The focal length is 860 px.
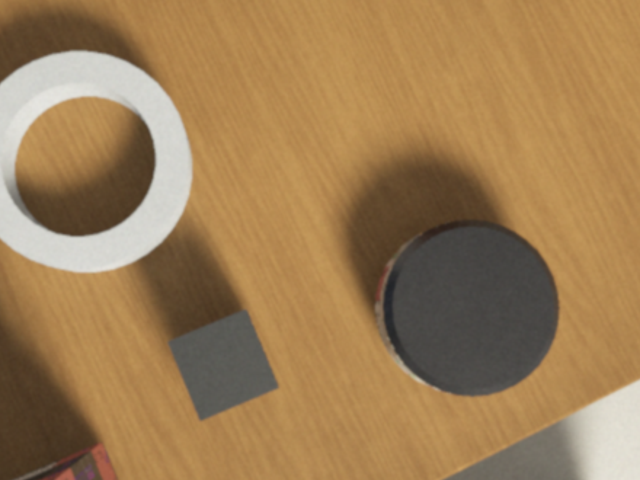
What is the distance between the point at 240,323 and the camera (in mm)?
399

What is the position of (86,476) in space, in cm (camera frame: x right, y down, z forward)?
(-10.3, 10.4, 37.1)

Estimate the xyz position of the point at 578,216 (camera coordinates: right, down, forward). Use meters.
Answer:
(0.134, -0.012, 0.457)

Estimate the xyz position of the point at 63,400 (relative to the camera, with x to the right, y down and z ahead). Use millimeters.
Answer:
(-130, 82, 429)

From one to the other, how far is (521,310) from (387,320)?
0.208 feet

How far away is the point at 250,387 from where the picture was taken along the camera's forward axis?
1.302 ft

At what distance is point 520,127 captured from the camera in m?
0.459

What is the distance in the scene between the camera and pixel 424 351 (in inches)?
16.12

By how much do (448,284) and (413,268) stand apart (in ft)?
0.060

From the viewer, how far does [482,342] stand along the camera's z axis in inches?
16.21

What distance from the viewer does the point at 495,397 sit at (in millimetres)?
445

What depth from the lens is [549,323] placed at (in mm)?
415

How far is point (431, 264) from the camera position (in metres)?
0.413

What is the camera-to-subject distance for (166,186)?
0.418m
